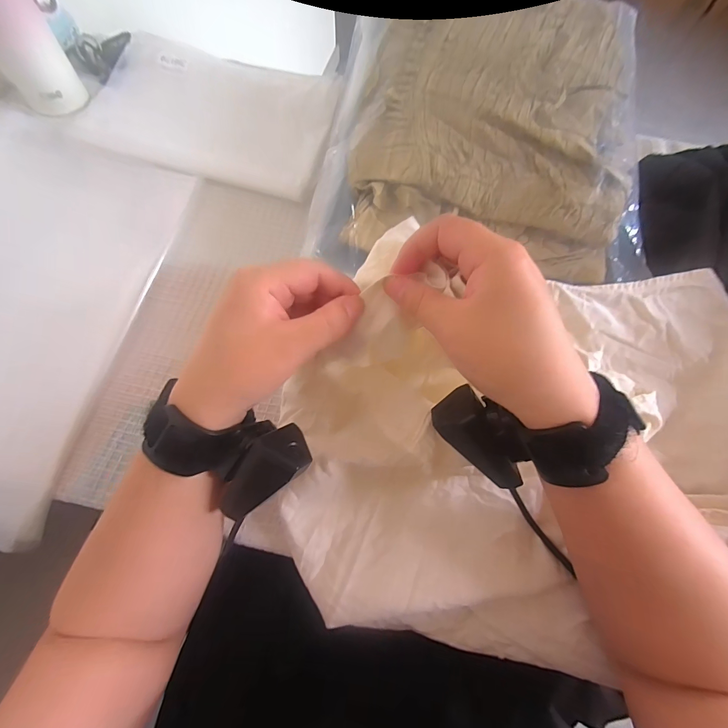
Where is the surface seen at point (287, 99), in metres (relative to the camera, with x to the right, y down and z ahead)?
(-0.102, -0.352, 0.462)

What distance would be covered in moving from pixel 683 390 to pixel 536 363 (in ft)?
0.80

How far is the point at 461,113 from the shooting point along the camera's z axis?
32.3 centimetres

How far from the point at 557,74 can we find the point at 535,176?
119 millimetres

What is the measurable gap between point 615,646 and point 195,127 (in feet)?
2.17

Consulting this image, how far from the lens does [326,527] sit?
0.901 ft

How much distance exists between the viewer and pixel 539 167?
0.32 meters

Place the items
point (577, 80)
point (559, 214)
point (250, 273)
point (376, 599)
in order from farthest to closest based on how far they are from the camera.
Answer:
point (577, 80) > point (559, 214) > point (376, 599) > point (250, 273)

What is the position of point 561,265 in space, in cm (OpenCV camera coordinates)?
(17.4, -8.6, 30.6)

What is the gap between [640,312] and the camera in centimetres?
29.6

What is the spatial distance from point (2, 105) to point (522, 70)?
641mm

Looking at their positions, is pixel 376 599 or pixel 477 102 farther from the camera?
pixel 477 102

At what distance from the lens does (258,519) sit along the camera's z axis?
287mm

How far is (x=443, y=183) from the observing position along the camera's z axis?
0.31m

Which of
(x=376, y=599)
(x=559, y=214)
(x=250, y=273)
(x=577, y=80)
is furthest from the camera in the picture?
(x=577, y=80)

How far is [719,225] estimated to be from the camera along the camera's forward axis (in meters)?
0.35

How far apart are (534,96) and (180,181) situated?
388 millimetres

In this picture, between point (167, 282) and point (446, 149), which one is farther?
point (167, 282)

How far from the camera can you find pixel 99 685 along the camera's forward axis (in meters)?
0.20

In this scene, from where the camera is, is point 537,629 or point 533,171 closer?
point 537,629

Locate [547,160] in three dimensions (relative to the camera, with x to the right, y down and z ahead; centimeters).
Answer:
(16.7, -18.4, 31.5)

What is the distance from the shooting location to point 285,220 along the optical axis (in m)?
0.40

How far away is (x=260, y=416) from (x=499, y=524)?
21.9 cm
